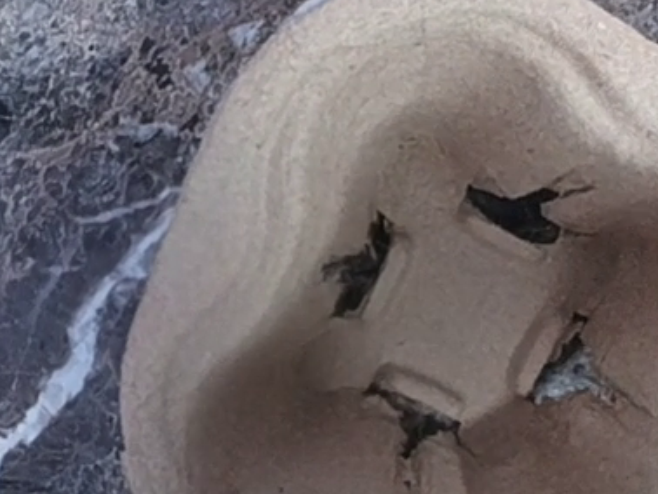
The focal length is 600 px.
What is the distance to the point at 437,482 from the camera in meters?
0.107

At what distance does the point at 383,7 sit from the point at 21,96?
88 mm

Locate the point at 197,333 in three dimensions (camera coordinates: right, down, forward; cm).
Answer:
(-1.8, 1.2, 8.1)

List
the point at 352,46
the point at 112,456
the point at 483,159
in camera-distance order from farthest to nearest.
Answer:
the point at 112,456
the point at 483,159
the point at 352,46

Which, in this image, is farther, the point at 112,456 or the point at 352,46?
the point at 112,456

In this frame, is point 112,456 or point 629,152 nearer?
point 629,152

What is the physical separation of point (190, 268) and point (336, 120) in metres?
0.028

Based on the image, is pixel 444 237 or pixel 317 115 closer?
pixel 317 115

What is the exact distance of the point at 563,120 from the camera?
79 millimetres

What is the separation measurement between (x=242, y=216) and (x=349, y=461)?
2.10 inches

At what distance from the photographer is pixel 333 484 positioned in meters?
0.099

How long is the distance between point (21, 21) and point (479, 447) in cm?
13.9

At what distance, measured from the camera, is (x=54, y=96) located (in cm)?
11.9

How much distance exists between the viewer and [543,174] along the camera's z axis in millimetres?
95

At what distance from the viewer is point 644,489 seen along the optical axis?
0.087 meters

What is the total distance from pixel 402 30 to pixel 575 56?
0.023m

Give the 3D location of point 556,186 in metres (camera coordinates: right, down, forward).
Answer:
(0.039, -0.011, 0.098)

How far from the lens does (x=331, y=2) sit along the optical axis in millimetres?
75

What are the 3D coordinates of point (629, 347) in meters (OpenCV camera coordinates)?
(0.058, 0.018, 0.104)

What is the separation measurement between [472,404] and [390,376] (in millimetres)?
19

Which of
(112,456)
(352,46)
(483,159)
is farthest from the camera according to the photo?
(112,456)

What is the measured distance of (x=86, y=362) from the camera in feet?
0.415

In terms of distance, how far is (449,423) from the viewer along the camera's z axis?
0.398 feet
